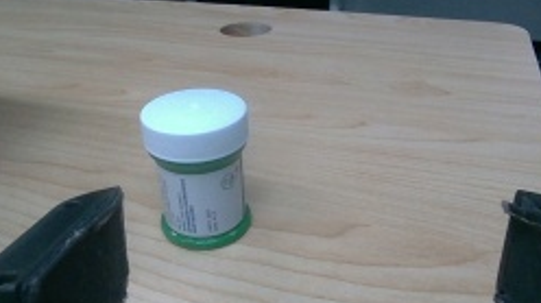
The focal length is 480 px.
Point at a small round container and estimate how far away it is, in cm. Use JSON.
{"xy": [193, 120], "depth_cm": 17.1}
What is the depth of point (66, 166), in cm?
25.2
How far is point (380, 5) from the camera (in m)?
1.21
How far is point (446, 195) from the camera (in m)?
0.22
